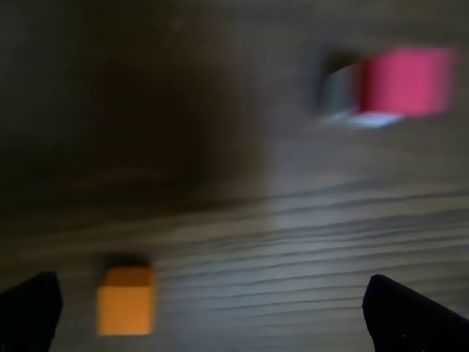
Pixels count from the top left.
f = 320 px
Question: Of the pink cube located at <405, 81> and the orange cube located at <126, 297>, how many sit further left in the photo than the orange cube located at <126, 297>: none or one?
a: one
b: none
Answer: b: none

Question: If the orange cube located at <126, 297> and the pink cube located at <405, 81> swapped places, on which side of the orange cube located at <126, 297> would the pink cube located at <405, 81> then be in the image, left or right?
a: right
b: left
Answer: b: left

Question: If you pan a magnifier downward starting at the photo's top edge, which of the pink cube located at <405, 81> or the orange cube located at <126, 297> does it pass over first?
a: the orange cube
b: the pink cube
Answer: b: the pink cube

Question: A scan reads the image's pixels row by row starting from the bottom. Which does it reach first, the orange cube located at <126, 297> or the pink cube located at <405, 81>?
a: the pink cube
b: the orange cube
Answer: b: the orange cube

